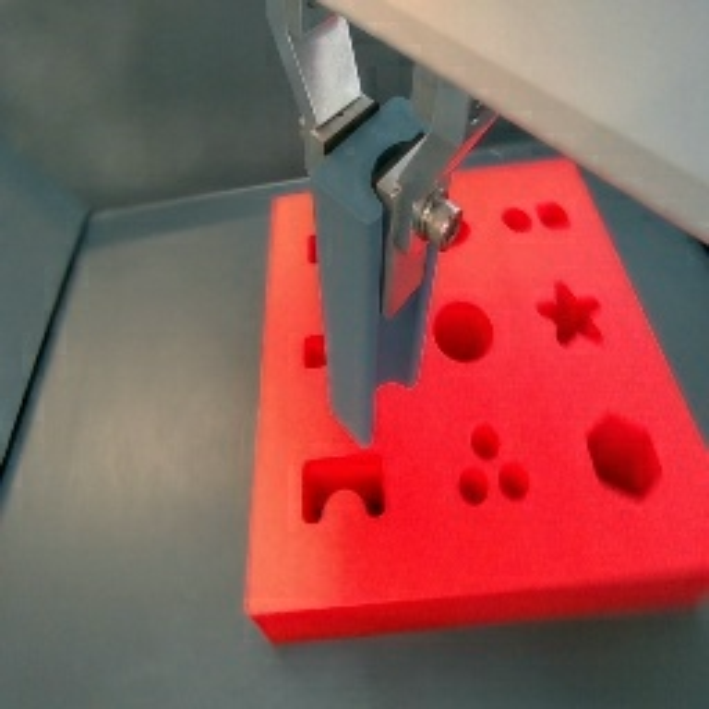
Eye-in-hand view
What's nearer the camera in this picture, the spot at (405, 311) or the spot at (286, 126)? the spot at (405, 311)
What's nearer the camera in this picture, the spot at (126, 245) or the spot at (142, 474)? the spot at (142, 474)
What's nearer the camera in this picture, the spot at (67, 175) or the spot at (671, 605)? the spot at (671, 605)
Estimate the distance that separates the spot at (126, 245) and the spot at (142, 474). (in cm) 19.0 centimetres
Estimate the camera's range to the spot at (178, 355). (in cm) 33.4 centimetres
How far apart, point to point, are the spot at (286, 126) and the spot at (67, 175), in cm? 21.1 centimetres
